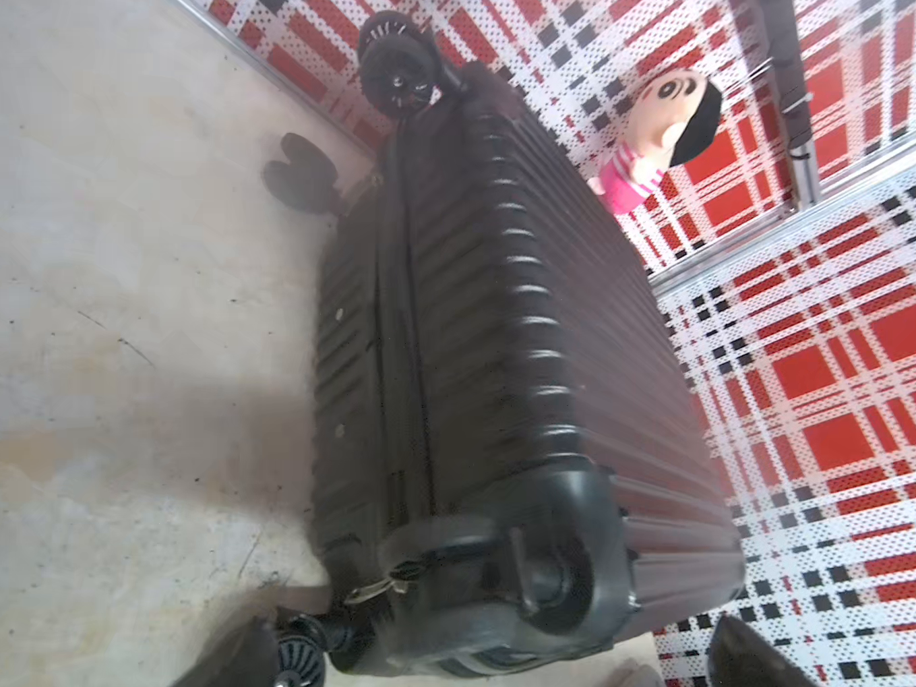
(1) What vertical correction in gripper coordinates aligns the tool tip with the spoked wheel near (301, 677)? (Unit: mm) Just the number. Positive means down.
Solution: 153
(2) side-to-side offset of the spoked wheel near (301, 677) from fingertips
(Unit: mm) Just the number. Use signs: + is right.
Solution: -100
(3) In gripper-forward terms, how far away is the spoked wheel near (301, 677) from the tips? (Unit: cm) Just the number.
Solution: 8.8
